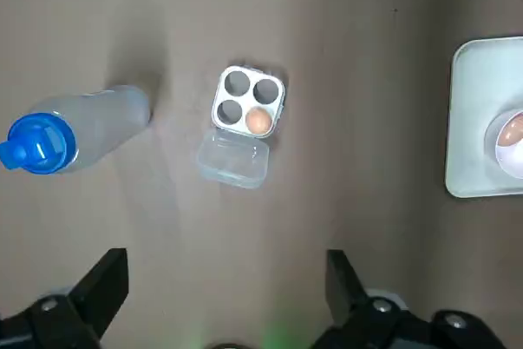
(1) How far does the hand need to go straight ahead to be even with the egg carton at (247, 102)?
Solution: About 0.394 m, forward only.
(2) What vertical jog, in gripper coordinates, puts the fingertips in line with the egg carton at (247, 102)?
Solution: You'd move 0.069 m up.
